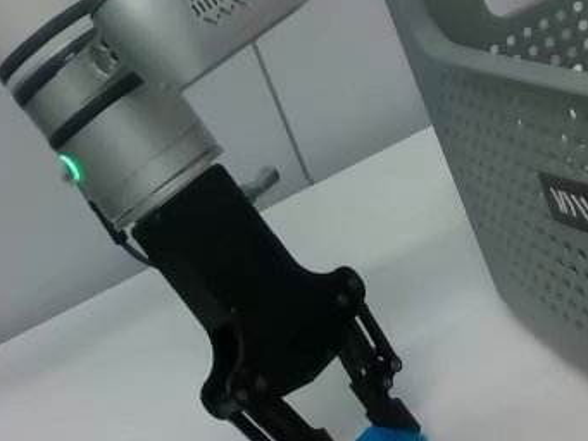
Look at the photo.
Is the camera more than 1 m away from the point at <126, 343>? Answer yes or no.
no
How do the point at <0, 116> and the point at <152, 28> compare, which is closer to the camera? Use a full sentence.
The point at <0, 116> and the point at <152, 28> differ in depth, and the closer of them is the point at <152, 28>.
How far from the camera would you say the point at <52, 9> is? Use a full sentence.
The scene depth at the point at <52, 9> is 0.407 m.
